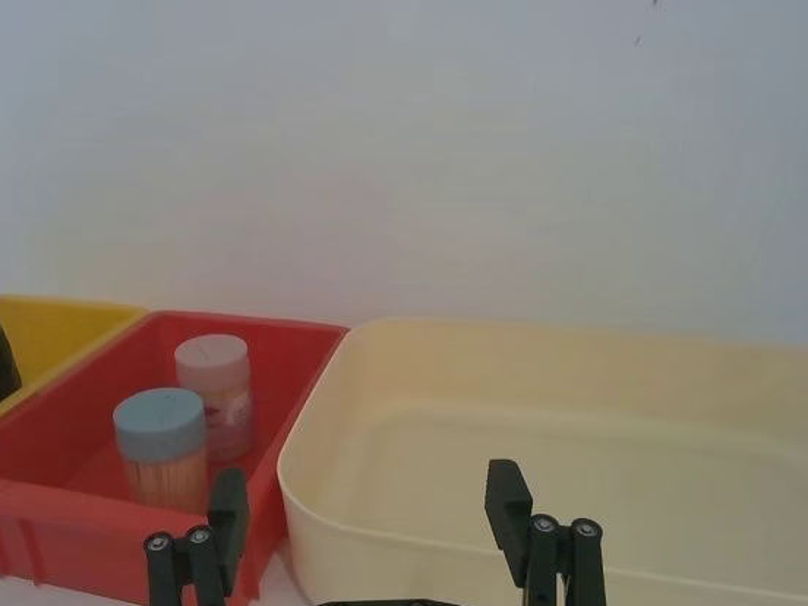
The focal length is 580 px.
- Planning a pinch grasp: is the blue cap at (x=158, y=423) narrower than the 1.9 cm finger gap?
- No
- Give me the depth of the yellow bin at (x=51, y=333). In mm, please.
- About 523 mm
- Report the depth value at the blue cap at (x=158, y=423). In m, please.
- About 0.312 m
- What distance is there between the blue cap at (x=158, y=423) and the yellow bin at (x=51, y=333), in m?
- About 0.274 m
